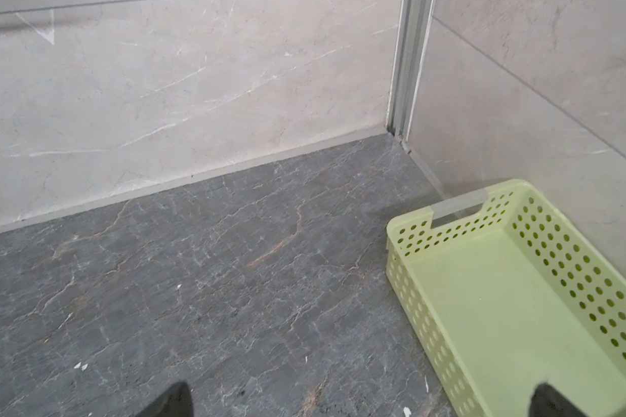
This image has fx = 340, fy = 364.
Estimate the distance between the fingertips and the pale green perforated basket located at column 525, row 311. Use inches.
14.8
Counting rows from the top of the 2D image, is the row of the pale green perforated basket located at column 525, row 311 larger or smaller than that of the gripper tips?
smaller
